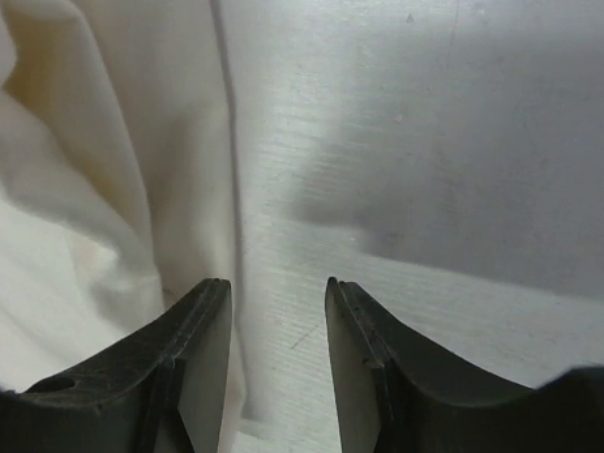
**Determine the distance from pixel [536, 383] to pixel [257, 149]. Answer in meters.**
0.113 meters

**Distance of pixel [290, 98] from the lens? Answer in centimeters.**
14.5 centimeters

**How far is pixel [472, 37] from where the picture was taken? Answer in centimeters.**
12.0 centimeters

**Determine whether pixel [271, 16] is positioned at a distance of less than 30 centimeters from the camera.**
yep

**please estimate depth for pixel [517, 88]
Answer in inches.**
4.8 inches

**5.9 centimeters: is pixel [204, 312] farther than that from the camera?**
yep

